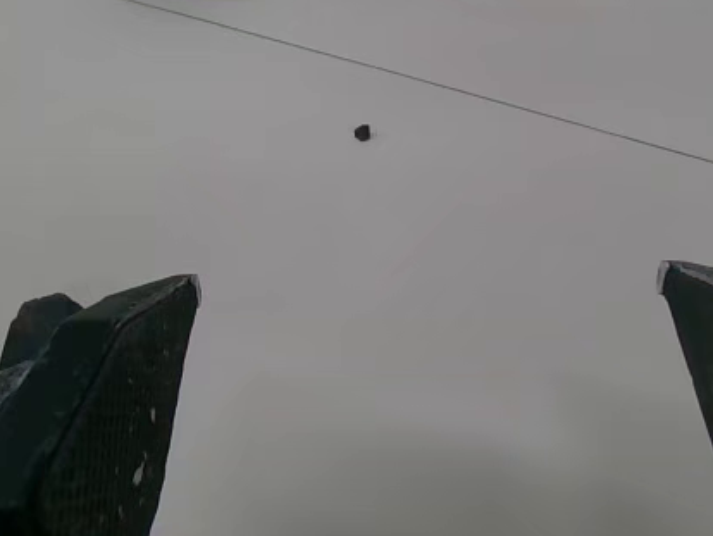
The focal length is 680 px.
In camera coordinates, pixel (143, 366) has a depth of 8.1 centimeters.
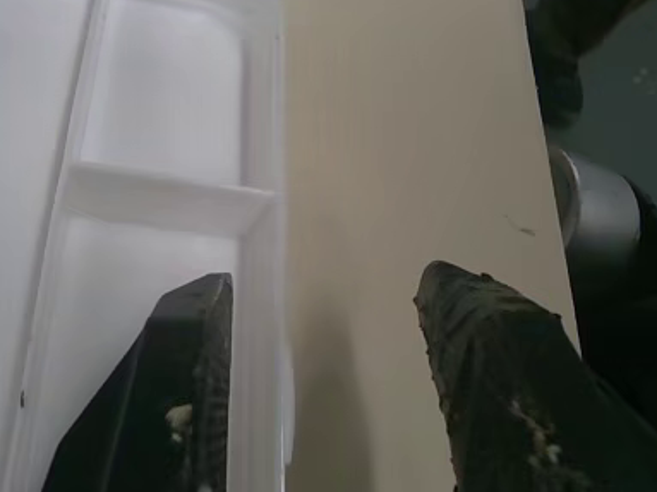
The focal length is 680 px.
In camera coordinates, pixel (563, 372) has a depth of 7.2 centimeters.
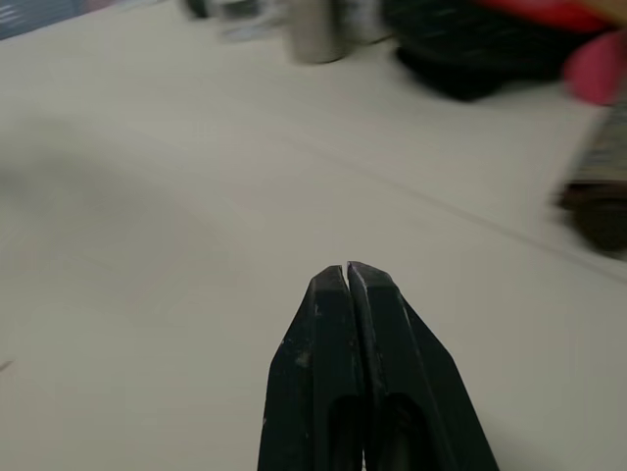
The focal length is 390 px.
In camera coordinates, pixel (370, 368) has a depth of 6.3 centimeters.
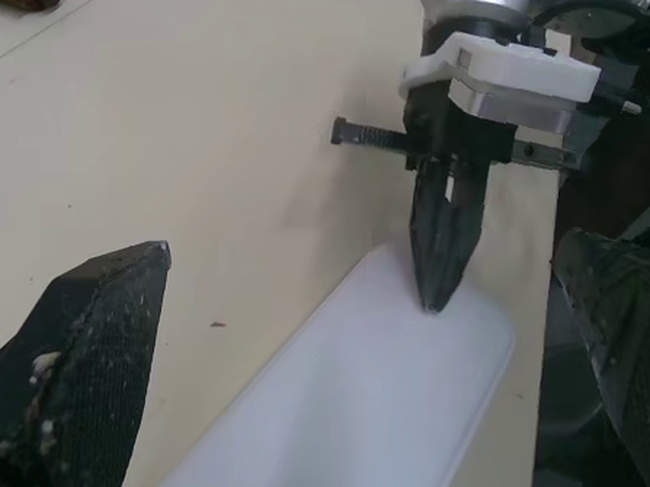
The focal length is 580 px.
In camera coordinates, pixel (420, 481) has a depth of 25.1 centimeters.
